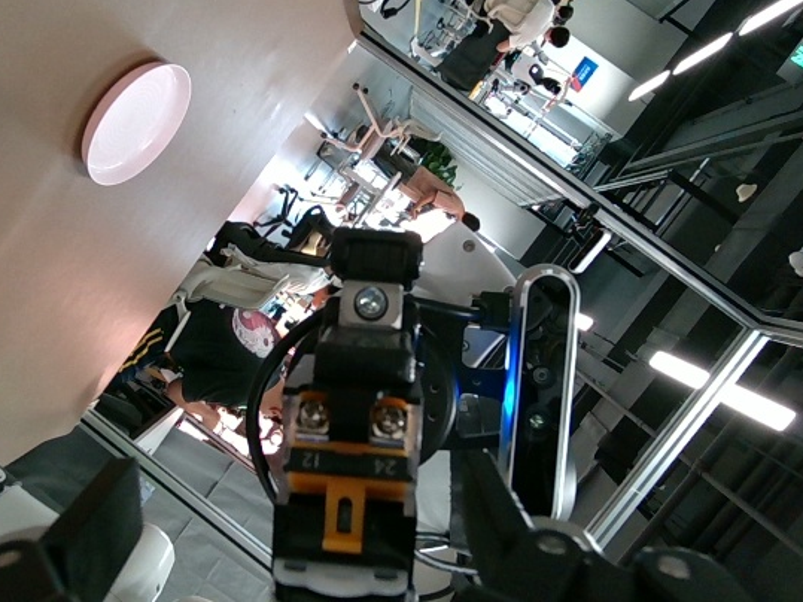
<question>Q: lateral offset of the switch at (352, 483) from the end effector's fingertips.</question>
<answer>1.3 cm to the right to line up with the switch at (352, 483).</answer>
